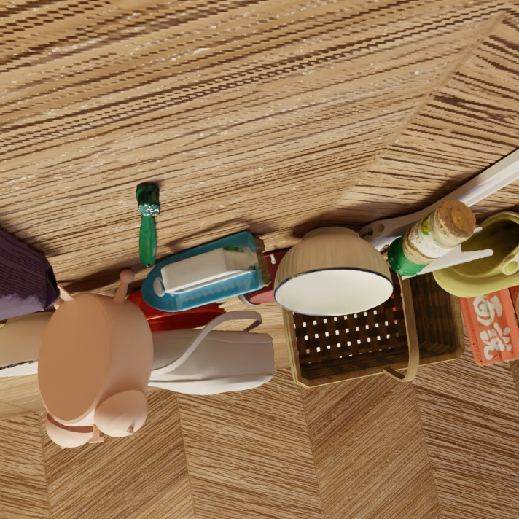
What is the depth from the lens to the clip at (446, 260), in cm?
70.8
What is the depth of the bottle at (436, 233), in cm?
63.1
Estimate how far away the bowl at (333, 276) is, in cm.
67.0
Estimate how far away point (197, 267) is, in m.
0.607
